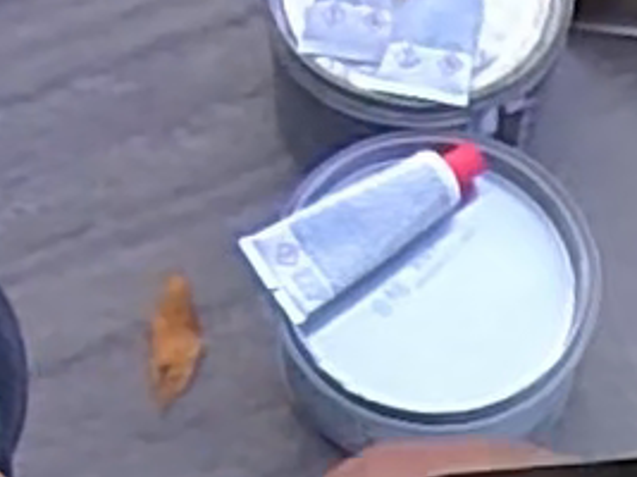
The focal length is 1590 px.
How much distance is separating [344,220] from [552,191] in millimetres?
115

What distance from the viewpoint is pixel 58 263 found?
2.824 ft

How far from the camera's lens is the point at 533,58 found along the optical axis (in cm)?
78.5

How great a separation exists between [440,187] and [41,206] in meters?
0.24

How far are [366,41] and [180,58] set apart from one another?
0.16 metres

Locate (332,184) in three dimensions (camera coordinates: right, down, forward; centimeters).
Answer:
(0.7, -2.6, 78.0)

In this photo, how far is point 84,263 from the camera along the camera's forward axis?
859 mm

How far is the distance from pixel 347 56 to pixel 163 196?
149 mm

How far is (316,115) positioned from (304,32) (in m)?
0.04

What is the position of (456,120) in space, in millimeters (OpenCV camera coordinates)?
(67, -58, 774)

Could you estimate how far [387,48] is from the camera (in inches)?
30.86

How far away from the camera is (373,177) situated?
75.9cm

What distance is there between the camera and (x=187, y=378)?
32.26 inches

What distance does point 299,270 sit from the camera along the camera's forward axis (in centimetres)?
73.4

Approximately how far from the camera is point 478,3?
2.557 feet

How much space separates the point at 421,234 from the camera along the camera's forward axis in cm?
74.0

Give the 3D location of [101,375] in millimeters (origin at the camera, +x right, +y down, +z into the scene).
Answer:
(-113, 71, 826)
